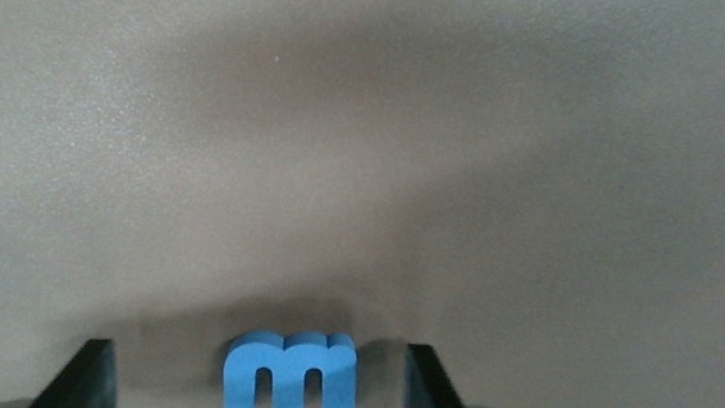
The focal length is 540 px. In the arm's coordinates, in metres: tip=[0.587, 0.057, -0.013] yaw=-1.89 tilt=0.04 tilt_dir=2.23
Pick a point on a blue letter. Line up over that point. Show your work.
Blue letter: pixel (297, 354)
Going straight down, the gripper lands at: (259, 373)
Error right in the picture: about 0.011 m
Error up in the picture: about 0.013 m
Picture right, in the arm's axes = (cos(yaw), sin(yaw)) = (cos(-1.89), sin(-1.89)) = (-0.314, -0.949)
Picture up, in the arm's axes = (-sin(yaw), cos(yaw)) = (0.949, -0.314)
Move = error right * picture right + error up * picture up = 0.011 * (-0.314, -0.949) + 0.013 * (0.949, -0.314) = (0.009, -0.015) m
New position = tip + move = (0.587, 0.057) + (0.009, -0.015) = (0.596, 0.042) m
Distance to move = sqrt(0.009^2 + (-0.015)^2) = 0.017 m
Lined up before moving (within 0.02 m)? 0.017 < 0.02, so yes
